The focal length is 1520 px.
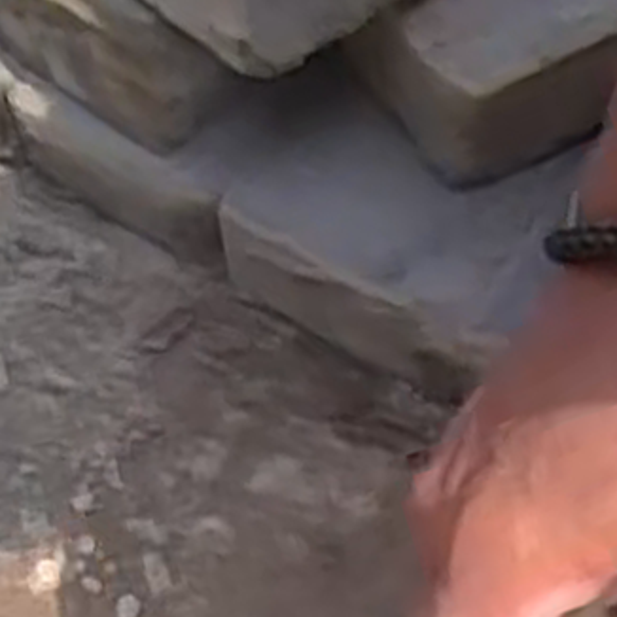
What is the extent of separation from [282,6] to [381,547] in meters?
0.211

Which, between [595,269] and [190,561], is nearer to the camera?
[595,269]

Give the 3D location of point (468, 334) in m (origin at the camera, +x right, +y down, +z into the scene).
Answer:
(0.057, 0.009, 0.558)

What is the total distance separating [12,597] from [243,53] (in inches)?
8.76

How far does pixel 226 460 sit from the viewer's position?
1.956ft

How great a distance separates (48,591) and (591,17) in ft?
0.940

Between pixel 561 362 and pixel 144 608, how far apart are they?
0.894 feet

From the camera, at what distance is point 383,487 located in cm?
59.1

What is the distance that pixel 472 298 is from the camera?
560mm

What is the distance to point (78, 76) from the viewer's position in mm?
573

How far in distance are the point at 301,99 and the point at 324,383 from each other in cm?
11.3

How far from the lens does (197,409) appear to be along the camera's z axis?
1.984ft

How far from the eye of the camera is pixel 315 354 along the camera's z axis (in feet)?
2.003

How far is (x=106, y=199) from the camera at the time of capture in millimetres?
621

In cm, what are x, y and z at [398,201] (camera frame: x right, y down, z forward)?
(3.3, -4.0, 56.7)

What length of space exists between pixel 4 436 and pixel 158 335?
2.85 inches

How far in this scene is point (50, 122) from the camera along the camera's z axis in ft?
1.971

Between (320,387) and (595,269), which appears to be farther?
(320,387)

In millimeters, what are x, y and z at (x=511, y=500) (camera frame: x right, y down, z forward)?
(42, 40, 329)

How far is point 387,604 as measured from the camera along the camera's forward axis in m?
0.568
